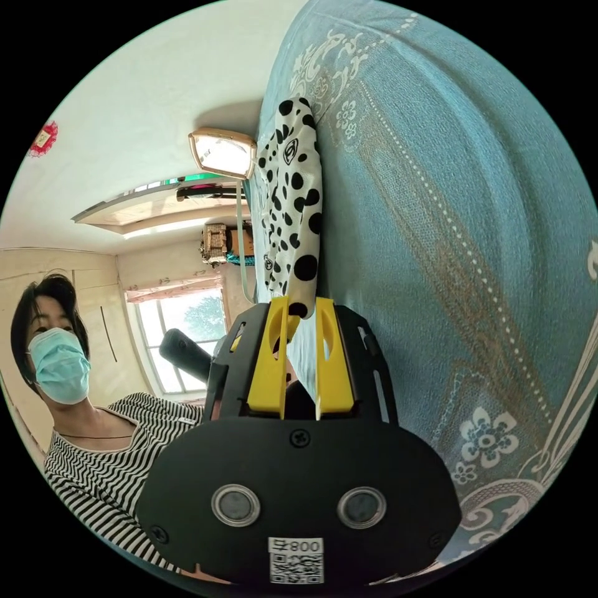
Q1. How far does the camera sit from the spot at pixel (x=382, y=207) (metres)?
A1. 0.129 metres

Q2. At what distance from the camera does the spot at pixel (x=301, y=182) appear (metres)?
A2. 0.216 metres

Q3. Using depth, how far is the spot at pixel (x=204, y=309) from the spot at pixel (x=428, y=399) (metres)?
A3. 4.509 metres

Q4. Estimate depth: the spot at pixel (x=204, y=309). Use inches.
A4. 152.7 inches

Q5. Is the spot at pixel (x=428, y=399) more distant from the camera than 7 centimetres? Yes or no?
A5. yes

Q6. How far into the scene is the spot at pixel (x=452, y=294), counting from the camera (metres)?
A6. 0.084 metres

